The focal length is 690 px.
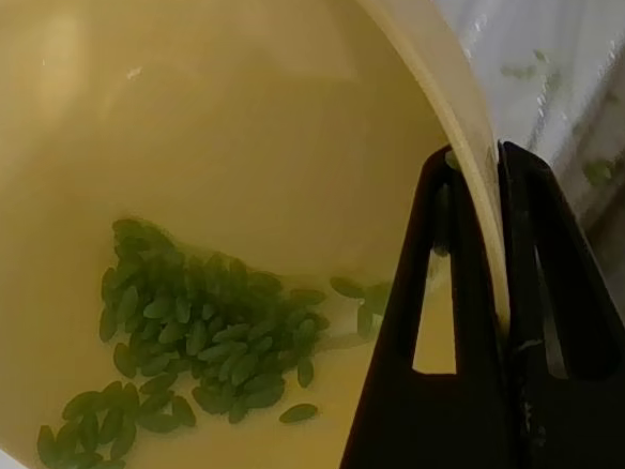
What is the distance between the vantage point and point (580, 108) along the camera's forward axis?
15.17 inches

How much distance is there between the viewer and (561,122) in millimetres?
390

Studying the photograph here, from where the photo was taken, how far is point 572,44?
1.222 ft

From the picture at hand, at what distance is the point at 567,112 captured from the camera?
0.39 metres

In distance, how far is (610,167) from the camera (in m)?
0.40

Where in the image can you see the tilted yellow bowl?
(55, 77)

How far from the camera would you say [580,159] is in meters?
0.40

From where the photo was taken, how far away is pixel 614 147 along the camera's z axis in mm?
392
